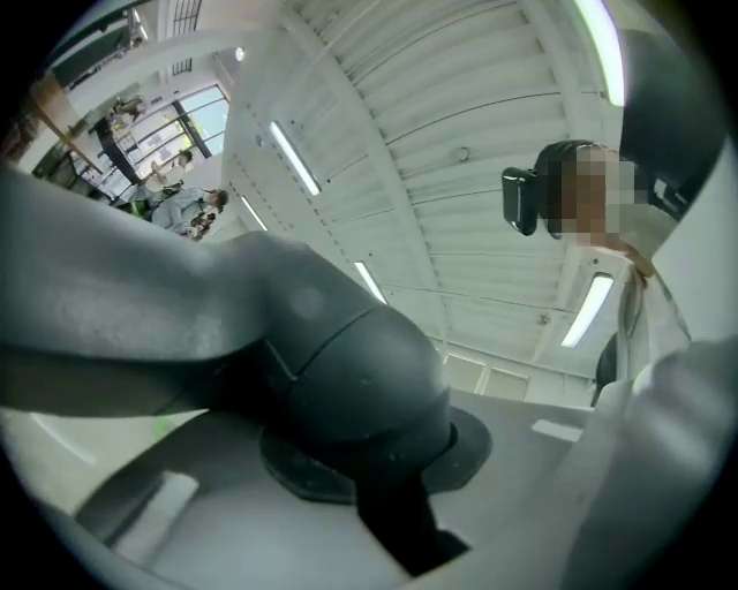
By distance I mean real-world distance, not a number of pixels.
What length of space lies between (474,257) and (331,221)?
2452 millimetres

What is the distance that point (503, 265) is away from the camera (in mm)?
1681

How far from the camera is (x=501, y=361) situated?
2.761 m

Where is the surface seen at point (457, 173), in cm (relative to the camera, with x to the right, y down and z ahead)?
(81.8, -111.0, 132.2)

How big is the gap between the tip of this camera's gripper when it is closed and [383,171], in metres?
2.145

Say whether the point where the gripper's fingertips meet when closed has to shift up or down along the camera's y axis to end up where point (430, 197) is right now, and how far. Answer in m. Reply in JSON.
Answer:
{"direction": "up", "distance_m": 1.084}

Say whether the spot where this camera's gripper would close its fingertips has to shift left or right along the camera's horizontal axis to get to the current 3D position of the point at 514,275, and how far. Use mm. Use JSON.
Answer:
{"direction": "right", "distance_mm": 1671}

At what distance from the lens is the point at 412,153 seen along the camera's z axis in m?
1.427

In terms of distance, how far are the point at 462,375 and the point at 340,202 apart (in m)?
3.866

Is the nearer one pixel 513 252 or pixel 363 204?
pixel 513 252

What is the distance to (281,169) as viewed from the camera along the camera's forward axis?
2.673 metres

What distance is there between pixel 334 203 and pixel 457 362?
3.806m

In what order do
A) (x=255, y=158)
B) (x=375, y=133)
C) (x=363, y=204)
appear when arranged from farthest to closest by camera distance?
1. (x=255, y=158)
2. (x=363, y=204)
3. (x=375, y=133)

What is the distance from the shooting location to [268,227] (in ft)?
16.608

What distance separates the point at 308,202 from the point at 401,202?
6.559 ft

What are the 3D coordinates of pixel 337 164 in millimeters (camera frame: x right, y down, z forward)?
(-421, -1737, 2008)

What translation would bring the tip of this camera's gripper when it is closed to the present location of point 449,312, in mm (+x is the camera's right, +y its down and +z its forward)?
(1432, 301, 2835)

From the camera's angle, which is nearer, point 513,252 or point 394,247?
point 513,252

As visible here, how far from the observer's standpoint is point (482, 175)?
1.193m

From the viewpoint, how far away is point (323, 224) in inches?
128.30

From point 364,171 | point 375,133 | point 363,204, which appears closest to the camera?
point 375,133

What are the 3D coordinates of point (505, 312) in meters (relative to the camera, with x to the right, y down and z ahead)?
(1.941, 0.281, 2.092)

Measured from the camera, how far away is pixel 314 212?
3.136 metres

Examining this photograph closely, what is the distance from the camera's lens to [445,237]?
1.943 metres

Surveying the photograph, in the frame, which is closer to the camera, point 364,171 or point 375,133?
point 375,133

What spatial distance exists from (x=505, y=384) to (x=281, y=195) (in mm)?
5916

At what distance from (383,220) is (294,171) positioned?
6.144 ft
